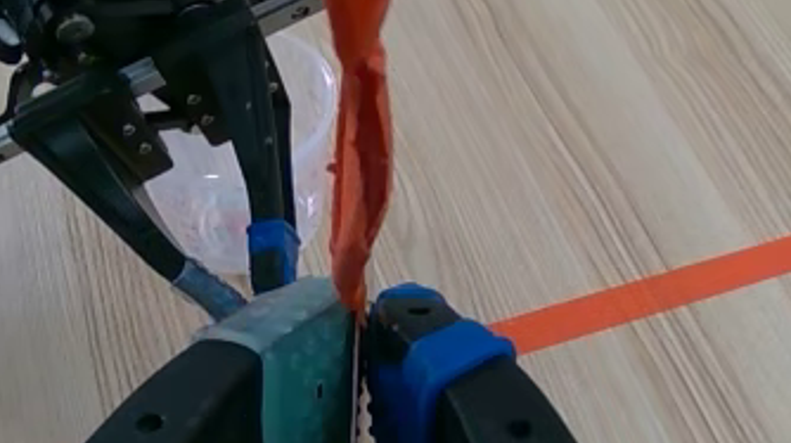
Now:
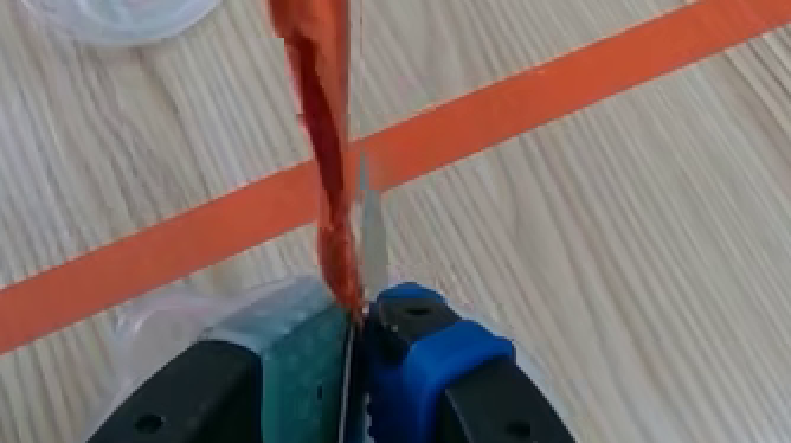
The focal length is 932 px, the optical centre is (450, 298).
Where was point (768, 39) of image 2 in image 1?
[660, 317]
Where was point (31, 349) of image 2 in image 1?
out of view
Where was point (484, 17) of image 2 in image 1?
[476, 281]
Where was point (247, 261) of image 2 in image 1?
hidden
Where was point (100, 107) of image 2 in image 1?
hidden
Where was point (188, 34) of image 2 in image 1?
hidden
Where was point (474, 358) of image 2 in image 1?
on the gripper
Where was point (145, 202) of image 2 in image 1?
hidden
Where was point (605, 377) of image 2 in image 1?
out of view
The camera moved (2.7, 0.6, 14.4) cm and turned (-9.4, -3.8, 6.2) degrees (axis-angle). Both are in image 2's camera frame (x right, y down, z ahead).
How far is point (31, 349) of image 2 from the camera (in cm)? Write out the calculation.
In image 1: out of view, so can't triangulate
Depth by eye: about 26.7 cm
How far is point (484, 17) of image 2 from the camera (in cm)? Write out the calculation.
In image 1: (476, 281)
Lens distortion: small
With the camera's turn undone = (476, 281) rotated by (9.4, 3.8, -6.2) degrees = (529, 120)
Parallax in y = 120 - 17 = 103 px
Pixels from centre = 120 - 298 = -178 px
Depth = (focal length * move down - pixels from centre * move ahead) / parallax = (932 * 0.6 - (-178) * 14.4) / 103 = (559.2 - (-2563.2)) / 103 = 3122.4 / 103 = 30.3 cm
